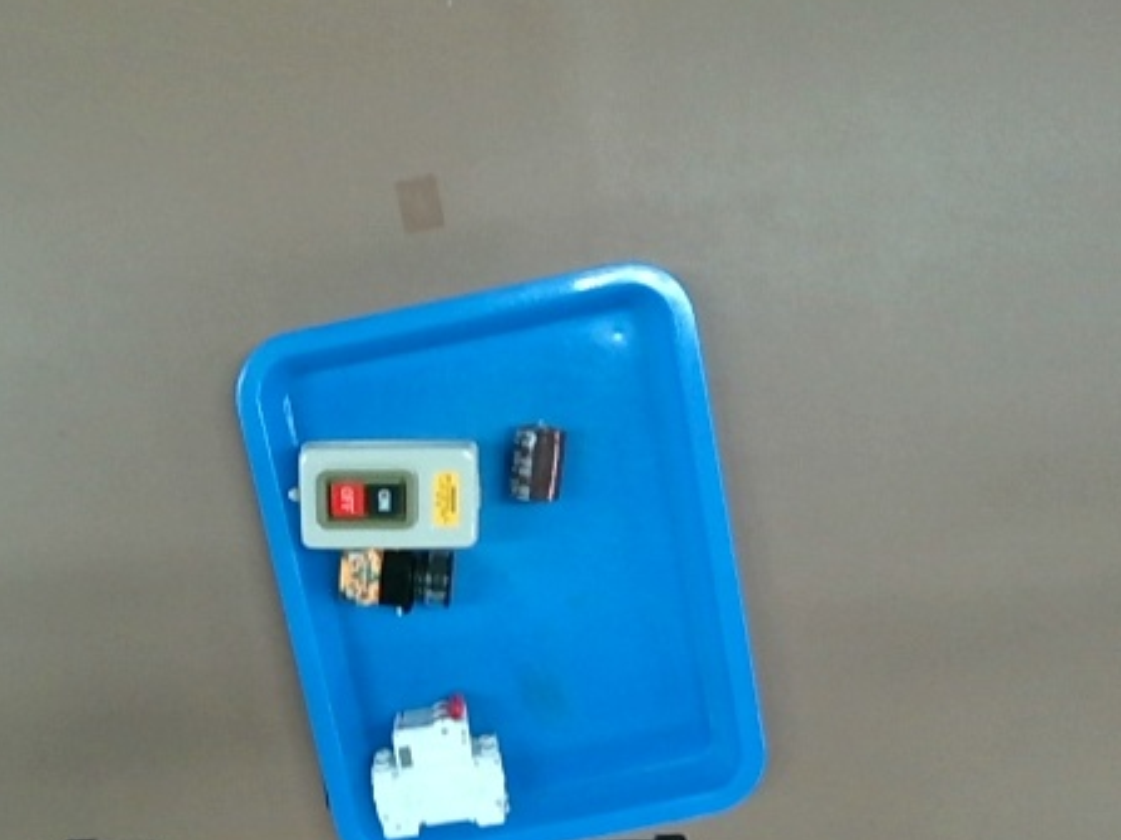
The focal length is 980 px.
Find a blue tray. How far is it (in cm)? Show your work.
Location: (588, 638)
Endpoints: (287, 615), (727, 527)
Apparent size = √((727 − 287)² + (615 − 527)²) = 449 px
Actual size ≈ 26.0 cm
Distance from the camera = focal length × actual size ÷ apparent size = 980 × 26.0 ÷ 449 = 56.7 cm
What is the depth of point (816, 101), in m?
0.55
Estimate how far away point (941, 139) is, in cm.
55.5
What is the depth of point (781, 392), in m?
0.58
